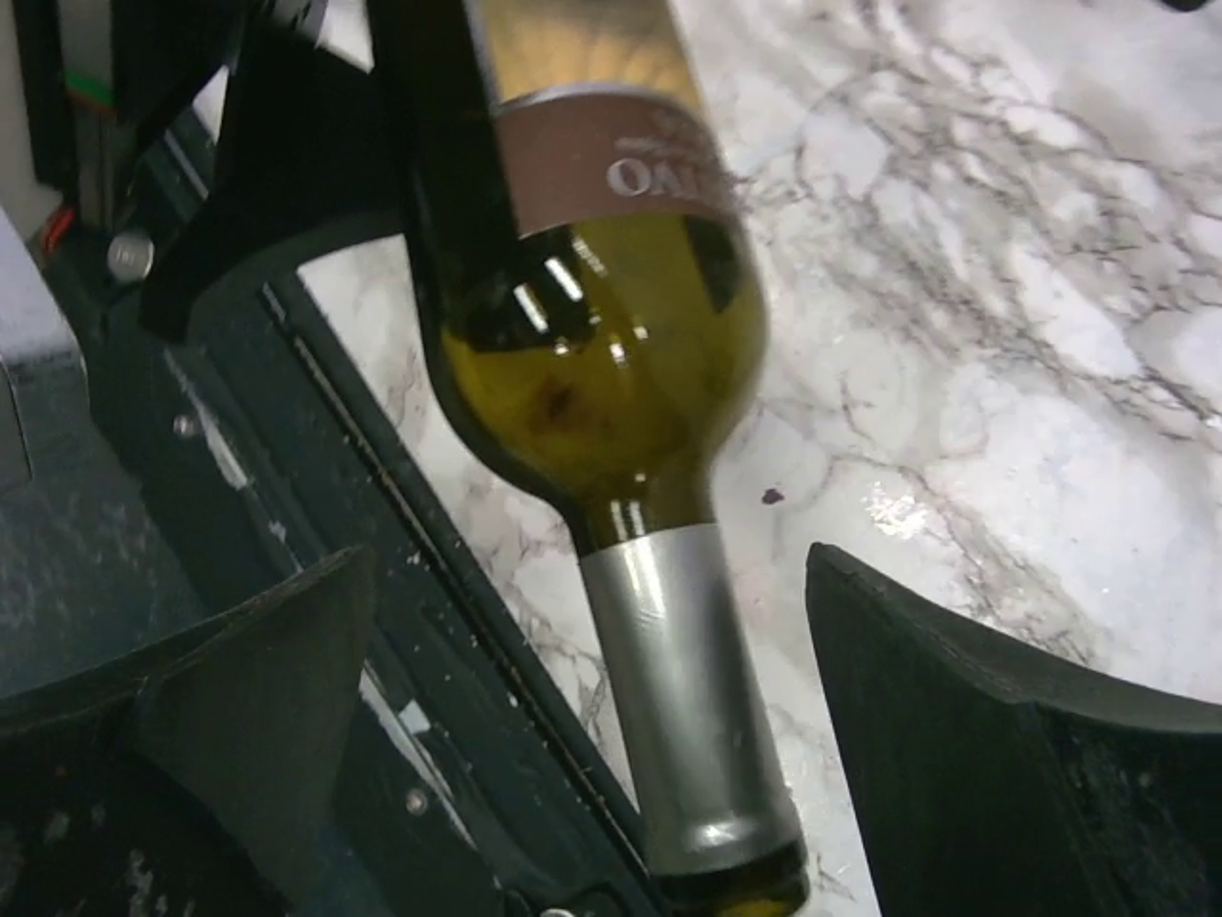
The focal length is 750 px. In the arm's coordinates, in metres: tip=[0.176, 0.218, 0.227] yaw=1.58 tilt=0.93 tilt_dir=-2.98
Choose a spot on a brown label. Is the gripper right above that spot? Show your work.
Brown label: pixel (587, 151)
Where the gripper would land: (587, 562)
Offset right in the picture ≈ 0.007 m
Offset up in the picture ≈ 0.074 m
Picture right, in the arm's axes = (cos(yaw), sin(yaw)) = (cos(1.58), sin(1.58)) = (-0.009, 1.000)
Picture up, in the arm's axes = (-sin(yaw), cos(yaw)) = (-1.000, -0.009)
Move = offset right × picture right + offset up × picture up = 0.007 × (-0.009, 1.000) + 0.074 × (-1.000, -0.009) = (-0.074, 0.006) m
Target = tip + move = (0.176, 0.218) + (-0.074, 0.006) = (0.102, 0.224) m
Distance to move = √((-0.074)² + 0.006²) = 0.074 m
Lined up (within 0.02 m)? 0.074 ≥ 0.02, so no
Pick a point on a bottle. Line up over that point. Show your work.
Bottle: pixel (592, 306)
Where the gripper would land: (587, 562)
Offset right in the picture ≈ 0.007 m
Offset up in the picture ≈ 0.045 m
Picture right, in the arm's axes = (cos(yaw), sin(yaw)) = (cos(1.58), sin(1.58)) = (-0.009, 1.000)
Picture up, in the arm's axes = (-sin(yaw), cos(yaw)) = (-1.000, -0.009)
Move = offset right × picture right + offset up × picture up = 0.007 × (-0.009, 1.000) + 0.045 × (-1.000, -0.009) = (-0.045, 0.007) m
Target = tip + move = (0.176, 0.218) + (-0.045, 0.007) = (0.131, 0.225) m
Distance to move = √((-0.045)² + 0.007²) = 0.046 m
Already lined up (within 0.02 m)? 0.046 ≥ 0.02, so no
